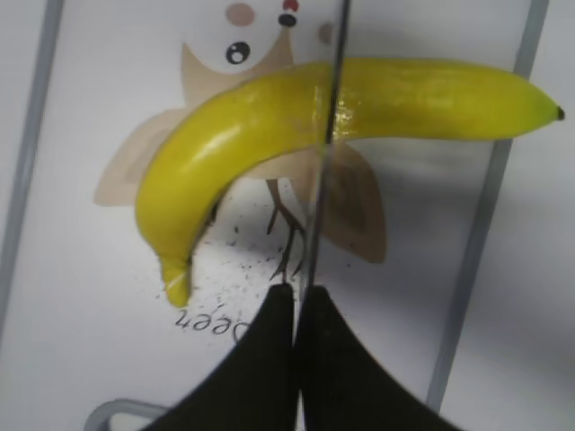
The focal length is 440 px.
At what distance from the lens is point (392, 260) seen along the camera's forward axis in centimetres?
22.1

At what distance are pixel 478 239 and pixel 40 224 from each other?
0.725 feet

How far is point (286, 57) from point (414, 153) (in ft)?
0.251

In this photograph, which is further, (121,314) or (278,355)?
(121,314)

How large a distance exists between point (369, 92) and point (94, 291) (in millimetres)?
170

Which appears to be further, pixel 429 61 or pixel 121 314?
pixel 121 314

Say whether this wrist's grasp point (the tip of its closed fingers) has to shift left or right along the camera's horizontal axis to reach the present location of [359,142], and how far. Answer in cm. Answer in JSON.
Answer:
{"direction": "right", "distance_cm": 3.1}

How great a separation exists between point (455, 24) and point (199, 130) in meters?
0.127

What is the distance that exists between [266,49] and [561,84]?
0.138 meters

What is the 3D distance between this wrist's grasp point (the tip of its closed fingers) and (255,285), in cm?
10.8

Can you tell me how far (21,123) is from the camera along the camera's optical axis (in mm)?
223

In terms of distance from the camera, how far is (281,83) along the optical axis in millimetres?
188

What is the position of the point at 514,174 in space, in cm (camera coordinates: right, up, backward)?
(10.9, 1.3, -21.7)

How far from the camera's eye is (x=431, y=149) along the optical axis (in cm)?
21.2

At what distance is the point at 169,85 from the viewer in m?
0.214

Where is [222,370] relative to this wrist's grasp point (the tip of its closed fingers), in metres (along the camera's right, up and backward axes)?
(-0.014, 0.003, 0.042)

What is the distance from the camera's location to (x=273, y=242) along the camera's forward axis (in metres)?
0.222

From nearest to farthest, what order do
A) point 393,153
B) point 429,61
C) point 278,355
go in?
1. point 278,355
2. point 429,61
3. point 393,153

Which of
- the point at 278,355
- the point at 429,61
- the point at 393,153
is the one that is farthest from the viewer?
the point at 393,153

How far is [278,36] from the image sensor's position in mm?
209

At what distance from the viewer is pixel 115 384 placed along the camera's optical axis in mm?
238

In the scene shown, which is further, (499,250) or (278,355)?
(499,250)

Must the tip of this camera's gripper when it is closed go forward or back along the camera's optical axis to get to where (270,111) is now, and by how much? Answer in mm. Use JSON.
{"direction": "forward", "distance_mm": 64}

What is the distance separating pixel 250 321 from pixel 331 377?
0.522ft

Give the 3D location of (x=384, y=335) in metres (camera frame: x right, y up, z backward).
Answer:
(0.049, -0.068, -0.227)

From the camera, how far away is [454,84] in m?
0.183

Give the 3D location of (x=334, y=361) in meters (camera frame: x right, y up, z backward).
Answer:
(0.008, -0.029, -0.081)
